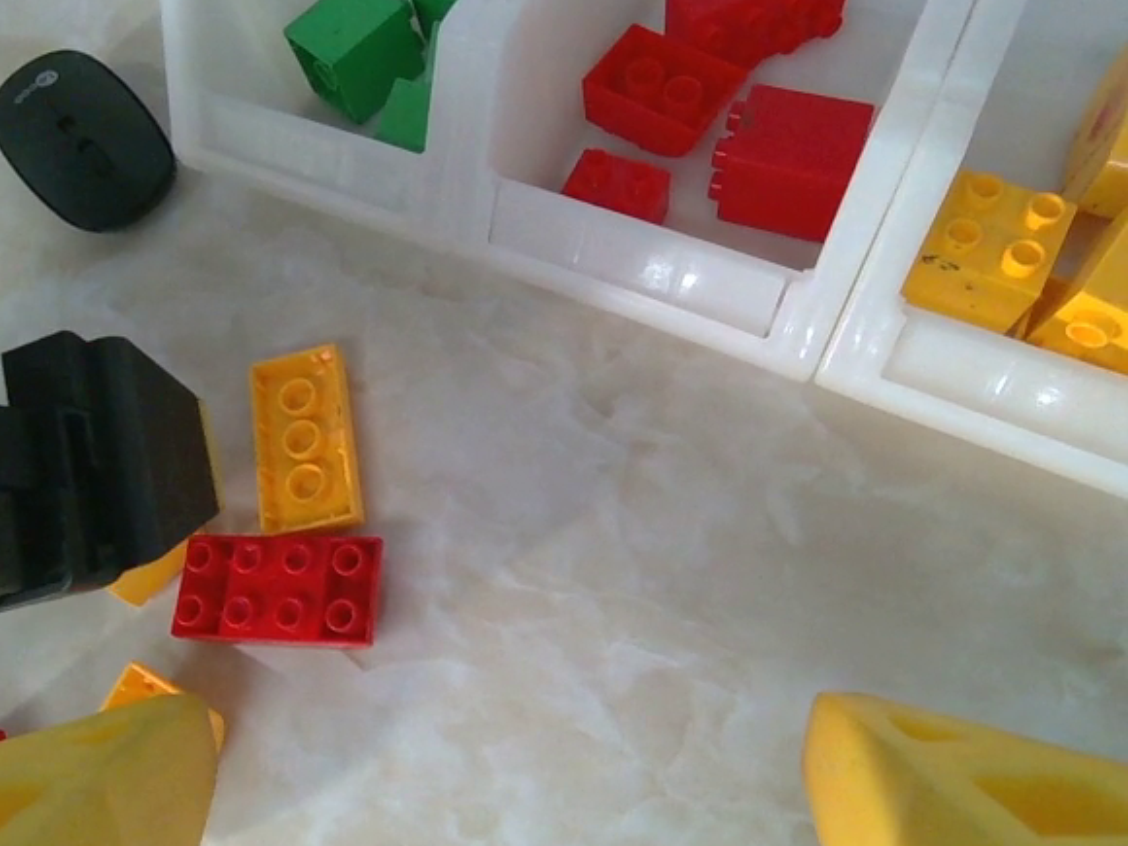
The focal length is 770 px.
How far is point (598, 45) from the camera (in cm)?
27.0
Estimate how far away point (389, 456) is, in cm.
26.0
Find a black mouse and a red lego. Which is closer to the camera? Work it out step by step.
Black mouse: at (80, 139), depth ≈ 30.3 cm
Red lego: at (654, 90), depth ≈ 26.5 cm
Compare the depths: 26.5 < 30.3
Closer: red lego
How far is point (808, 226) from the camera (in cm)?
25.0
